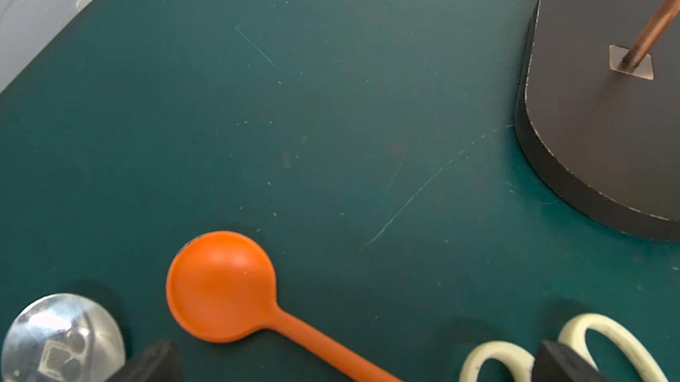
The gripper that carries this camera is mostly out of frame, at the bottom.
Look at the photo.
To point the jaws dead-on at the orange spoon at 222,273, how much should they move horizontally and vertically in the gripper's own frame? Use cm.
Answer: left: 6, down: 2
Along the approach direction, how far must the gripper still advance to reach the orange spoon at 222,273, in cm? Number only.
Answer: 5
